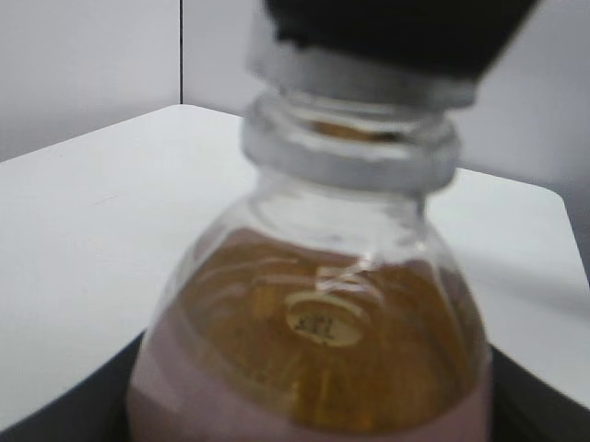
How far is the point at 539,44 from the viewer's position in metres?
0.525

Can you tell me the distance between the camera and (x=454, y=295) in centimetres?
35.3

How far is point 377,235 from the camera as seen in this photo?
16.62 inches

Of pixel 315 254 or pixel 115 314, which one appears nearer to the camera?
pixel 115 314

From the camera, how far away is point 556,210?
521 millimetres

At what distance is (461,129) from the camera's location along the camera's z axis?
0.597 meters

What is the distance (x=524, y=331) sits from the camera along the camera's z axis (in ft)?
1.081

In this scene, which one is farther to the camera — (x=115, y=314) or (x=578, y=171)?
(x=578, y=171)

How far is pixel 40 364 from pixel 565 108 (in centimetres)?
58.2

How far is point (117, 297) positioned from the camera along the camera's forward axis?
312mm

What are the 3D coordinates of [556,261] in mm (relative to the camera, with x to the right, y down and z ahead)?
(240, 52, 421)

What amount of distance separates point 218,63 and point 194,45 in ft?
0.157

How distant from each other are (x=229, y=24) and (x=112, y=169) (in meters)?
0.299

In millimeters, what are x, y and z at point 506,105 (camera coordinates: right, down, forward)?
(262, -125, 565)

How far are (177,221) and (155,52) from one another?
0.369 meters

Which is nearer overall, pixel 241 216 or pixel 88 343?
pixel 88 343

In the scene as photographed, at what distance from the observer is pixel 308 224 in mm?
418

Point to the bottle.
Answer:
[313, 360]
